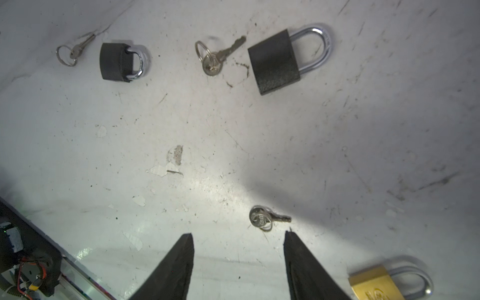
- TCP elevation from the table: 4.6cm.
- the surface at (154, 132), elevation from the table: 0.0cm.
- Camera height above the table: 13.0cm.
